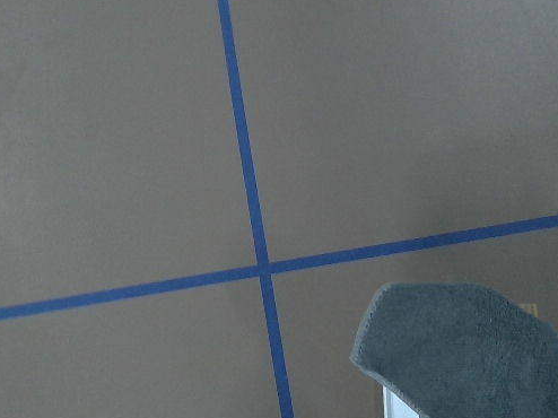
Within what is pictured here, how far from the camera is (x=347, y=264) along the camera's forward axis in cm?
45.1

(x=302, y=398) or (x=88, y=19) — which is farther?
(x=88, y=19)

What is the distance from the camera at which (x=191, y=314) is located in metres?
0.443

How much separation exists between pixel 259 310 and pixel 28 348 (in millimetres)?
197

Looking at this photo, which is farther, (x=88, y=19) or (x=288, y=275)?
(x=88, y=19)

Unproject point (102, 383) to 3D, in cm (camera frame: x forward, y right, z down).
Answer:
(43.2, -14.7, 14.5)

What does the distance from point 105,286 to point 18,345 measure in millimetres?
87

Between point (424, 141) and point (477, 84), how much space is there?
0.247 feet

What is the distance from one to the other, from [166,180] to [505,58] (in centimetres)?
33.1

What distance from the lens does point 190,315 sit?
0.443m

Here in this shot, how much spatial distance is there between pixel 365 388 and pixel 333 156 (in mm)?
201

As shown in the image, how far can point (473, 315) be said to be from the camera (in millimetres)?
301

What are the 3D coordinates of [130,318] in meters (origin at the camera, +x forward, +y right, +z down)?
(0.443, -0.126, 0.093)

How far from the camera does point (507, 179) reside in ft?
1.527

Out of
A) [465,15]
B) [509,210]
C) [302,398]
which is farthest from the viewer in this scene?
[465,15]

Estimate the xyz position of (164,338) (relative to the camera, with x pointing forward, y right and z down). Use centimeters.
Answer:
(43.9, -9.7, 10.9)

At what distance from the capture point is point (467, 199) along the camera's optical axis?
0.462m

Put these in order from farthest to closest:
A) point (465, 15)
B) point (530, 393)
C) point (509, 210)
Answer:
point (465, 15)
point (509, 210)
point (530, 393)

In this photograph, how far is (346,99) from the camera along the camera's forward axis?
1.591ft

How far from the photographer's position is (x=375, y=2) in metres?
0.508

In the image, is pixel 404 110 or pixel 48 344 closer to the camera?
pixel 48 344

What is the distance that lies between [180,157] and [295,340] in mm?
191

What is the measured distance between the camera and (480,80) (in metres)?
0.487
